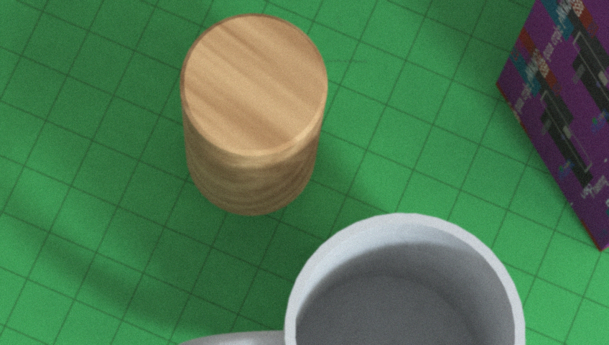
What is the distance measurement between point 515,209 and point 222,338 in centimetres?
13.9

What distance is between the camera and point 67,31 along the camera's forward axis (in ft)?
2.30

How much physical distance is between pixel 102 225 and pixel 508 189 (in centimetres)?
13.8

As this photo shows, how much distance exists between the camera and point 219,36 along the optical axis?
0.61 m

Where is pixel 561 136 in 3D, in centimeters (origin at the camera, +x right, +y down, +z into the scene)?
(8.3, -1.2, 65.8)

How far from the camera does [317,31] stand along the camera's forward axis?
70.3 centimetres

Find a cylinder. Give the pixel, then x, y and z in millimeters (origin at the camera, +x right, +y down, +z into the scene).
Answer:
[252,112], at (-15, -18, 603)

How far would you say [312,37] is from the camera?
2.306 feet

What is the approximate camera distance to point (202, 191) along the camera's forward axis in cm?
68.3

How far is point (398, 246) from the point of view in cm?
62.8

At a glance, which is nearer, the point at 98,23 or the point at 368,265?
the point at 368,265

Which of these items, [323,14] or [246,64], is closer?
[246,64]

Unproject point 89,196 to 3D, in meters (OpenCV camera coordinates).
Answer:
(-0.073, 0.008, 0.688)

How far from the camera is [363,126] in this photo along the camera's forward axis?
27.42 inches

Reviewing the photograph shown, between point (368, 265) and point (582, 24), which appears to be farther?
point (368, 265)

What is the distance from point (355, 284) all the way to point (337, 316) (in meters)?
0.01

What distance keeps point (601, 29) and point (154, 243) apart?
0.621ft

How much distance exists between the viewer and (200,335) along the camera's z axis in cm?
67.9
